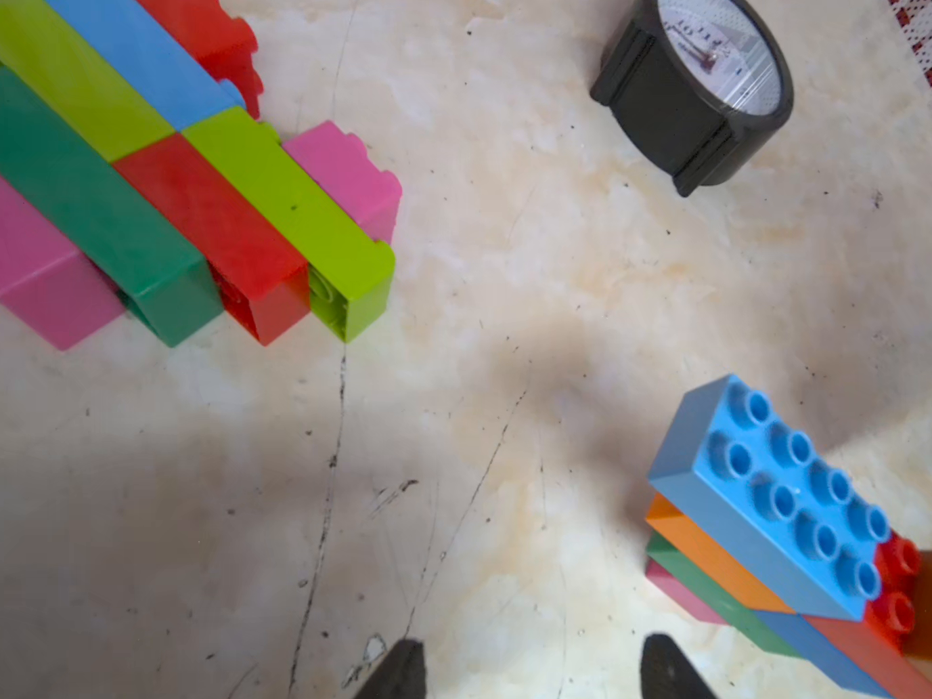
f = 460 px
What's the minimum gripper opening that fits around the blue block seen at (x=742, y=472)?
0.034m
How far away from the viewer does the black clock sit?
0.223m
